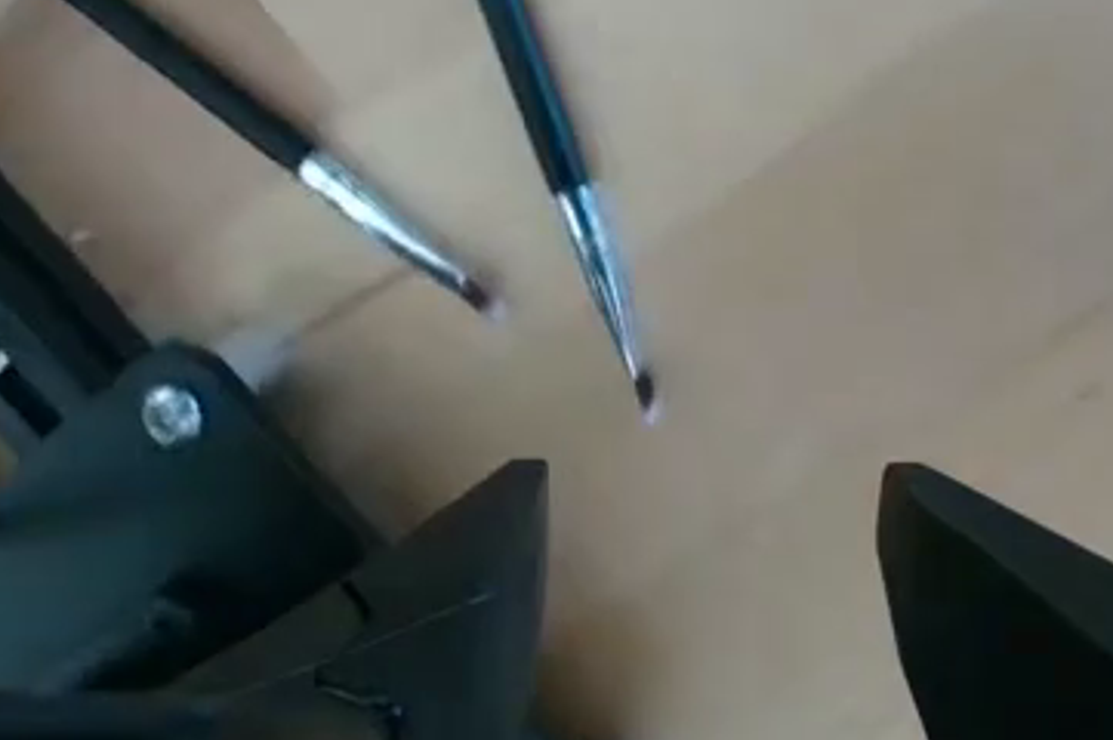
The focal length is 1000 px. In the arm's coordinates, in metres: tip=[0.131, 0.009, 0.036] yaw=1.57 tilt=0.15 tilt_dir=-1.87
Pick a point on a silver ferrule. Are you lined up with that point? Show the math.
Silver ferrule: at (587, 223)
Where the gripper would land: (730, 347)
Gap right in the picture ≈ -0.023 m
Gap up in the picture ≈ 0.020 m
Picture right, in the arm's axes = (cos(yaw), sin(yaw)) = (cos(1.57), sin(1.57)) = (0.001, 1.000)
Picture up, in the arm's axes = (-sin(yaw), cos(yaw)) = (-1.000, 0.001)
Move = gap right × picture right + gap up × picture up = -0.023 × (0.001, 1.000) + 0.020 × (-1.000, 0.001) = (-0.020, -0.023) m
New position = tip + move = (0.131, 0.009) + (-0.020, -0.023) = (0.111, -0.014) m
Length of the move = √((-0.020)² + (-0.023)²) = 0.030 m
Lined up (within 0.02 m)? 0.030 ≥ 0.02, so no
